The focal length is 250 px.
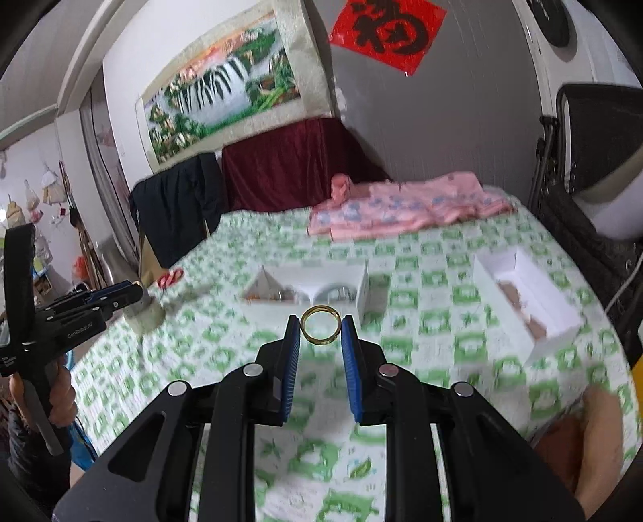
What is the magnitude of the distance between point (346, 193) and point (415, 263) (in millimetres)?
377

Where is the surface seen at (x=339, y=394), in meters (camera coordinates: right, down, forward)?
(0.022, 0.144, 0.242)

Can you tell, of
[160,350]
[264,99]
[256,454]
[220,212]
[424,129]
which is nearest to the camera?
[256,454]

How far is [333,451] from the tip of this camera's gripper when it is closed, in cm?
15.4

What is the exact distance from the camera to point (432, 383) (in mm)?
222

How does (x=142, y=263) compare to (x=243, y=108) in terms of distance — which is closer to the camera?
(x=243, y=108)

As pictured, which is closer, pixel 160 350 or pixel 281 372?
pixel 281 372

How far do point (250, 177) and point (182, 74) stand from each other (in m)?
0.748

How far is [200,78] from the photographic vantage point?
0.790 m

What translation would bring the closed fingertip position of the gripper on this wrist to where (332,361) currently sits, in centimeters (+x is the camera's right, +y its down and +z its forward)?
(1.5, 8.4, 15.5)

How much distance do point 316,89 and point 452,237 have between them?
2.220 feet

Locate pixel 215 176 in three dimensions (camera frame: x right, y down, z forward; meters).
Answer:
(-0.448, -0.375, 0.948)

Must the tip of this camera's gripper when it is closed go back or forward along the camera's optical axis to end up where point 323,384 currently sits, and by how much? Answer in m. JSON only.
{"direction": "forward", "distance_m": 0.130}

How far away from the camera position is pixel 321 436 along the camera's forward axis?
0.202m

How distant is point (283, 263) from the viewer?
0.524 meters

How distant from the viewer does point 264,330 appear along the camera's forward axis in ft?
1.184

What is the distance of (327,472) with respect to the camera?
16.6cm

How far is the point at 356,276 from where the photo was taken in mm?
386

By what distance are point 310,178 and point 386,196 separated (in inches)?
9.43

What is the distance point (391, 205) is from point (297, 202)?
1.041 feet

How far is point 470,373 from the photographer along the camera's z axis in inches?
8.41

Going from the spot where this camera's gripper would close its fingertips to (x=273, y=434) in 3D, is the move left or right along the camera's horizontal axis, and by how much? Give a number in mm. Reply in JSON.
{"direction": "left", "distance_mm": 49}

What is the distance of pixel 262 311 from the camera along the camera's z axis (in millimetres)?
357

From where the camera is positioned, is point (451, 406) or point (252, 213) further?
point (252, 213)

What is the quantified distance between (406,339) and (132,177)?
6.451 ft

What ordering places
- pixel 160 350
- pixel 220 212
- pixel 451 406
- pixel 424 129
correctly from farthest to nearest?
pixel 220 212 → pixel 424 129 → pixel 160 350 → pixel 451 406

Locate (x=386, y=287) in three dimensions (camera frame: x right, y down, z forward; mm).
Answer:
(107, 39, 380)
